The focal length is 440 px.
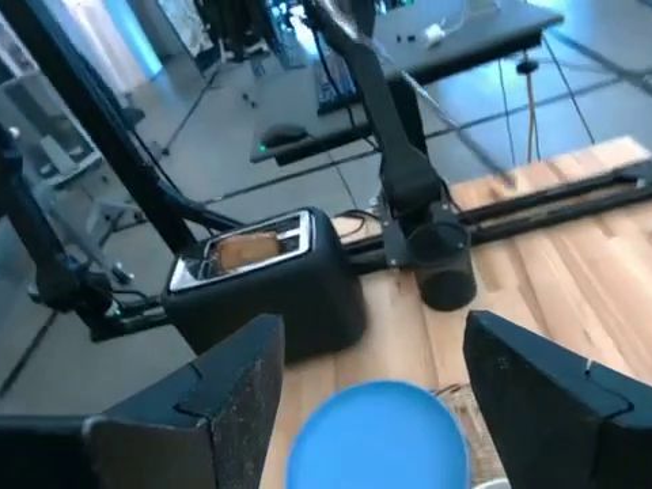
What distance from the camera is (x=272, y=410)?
0.093m

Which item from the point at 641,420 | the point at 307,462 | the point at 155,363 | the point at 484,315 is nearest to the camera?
the point at 641,420

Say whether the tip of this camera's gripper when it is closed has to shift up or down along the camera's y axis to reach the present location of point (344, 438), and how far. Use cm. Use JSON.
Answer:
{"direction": "down", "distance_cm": 20.5}

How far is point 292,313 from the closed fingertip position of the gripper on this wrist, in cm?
47.2

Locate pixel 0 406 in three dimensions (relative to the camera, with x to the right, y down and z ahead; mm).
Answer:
(-1502, 751, 2048)

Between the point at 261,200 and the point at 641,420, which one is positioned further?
the point at 261,200

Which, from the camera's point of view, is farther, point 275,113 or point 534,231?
point 275,113

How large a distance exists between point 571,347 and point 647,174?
0.358 metres

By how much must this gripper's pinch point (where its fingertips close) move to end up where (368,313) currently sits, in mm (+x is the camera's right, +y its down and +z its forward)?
(52, 85, 559)

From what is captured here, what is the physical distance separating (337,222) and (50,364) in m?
2.019

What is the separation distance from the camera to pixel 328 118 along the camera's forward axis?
44.94 inches

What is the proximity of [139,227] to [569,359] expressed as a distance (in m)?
3.355

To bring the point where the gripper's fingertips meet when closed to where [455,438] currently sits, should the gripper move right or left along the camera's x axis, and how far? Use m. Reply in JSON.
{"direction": "right", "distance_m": 0.120}

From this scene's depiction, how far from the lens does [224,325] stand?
1.903 feet

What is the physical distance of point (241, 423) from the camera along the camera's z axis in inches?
2.82

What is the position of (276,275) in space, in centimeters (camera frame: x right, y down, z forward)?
(-6.0, 3.7, 53.8)

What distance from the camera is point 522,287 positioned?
2.005 feet

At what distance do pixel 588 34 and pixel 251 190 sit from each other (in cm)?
280.9

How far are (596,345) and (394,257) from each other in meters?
0.308

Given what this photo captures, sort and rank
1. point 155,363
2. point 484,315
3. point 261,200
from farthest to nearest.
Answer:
1. point 261,200
2. point 155,363
3. point 484,315

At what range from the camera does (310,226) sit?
574 millimetres

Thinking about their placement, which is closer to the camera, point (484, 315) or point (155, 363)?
point (484, 315)

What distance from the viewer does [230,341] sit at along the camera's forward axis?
85 millimetres

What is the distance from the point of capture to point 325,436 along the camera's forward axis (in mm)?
514

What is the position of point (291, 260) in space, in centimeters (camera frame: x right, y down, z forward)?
(-4.2, 1.9, 53.9)

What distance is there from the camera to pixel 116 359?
206.2 centimetres

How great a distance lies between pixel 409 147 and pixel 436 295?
0.213m
